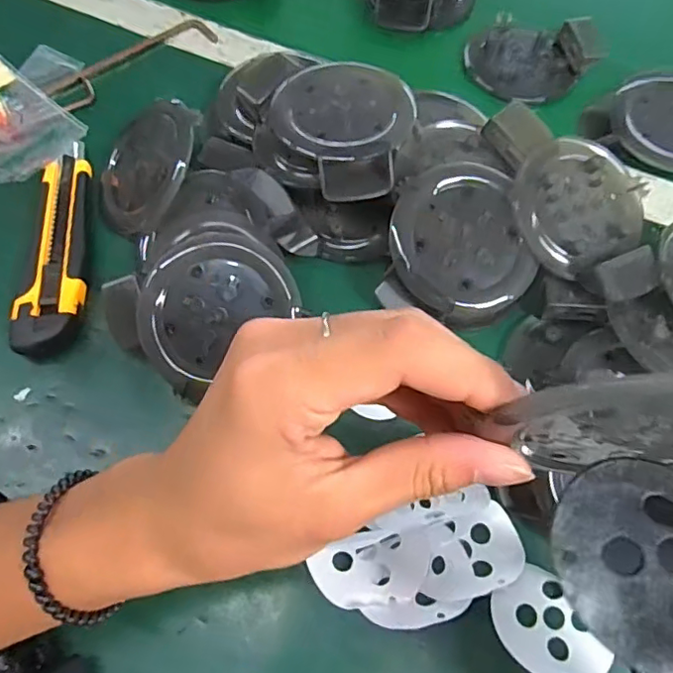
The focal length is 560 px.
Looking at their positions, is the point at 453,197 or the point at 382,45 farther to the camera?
the point at 382,45

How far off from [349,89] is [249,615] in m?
0.31

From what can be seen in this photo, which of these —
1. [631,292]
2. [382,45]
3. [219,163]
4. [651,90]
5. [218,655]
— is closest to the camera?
[218,655]

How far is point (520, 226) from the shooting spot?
335 mm

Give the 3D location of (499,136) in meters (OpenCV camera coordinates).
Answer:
(0.101, -0.126, 0.356)

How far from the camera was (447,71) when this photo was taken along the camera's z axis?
502 mm

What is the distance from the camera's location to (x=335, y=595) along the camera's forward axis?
0.920ft

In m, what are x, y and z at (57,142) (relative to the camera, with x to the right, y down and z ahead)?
(-0.187, -0.130, 0.370)

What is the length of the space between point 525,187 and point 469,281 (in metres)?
0.07

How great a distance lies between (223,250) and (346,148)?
0.10 m

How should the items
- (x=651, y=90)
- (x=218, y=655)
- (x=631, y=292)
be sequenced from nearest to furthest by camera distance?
(x=218, y=655), (x=631, y=292), (x=651, y=90)

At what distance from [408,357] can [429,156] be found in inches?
9.55

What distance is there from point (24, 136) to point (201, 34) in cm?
16.3

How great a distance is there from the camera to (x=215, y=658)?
0.899 ft

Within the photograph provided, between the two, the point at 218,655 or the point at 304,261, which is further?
the point at 304,261

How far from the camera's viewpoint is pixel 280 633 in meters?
0.28

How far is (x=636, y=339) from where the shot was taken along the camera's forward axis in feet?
1.05

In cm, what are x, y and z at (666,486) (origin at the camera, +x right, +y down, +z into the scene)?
(9.8, 4.4, 16.9)

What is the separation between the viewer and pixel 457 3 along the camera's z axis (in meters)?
0.48

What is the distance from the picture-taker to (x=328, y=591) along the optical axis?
0.28 metres

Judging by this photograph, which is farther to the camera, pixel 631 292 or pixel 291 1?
pixel 291 1

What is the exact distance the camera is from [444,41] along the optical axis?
19.51 inches

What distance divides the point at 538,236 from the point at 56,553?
0.29 meters
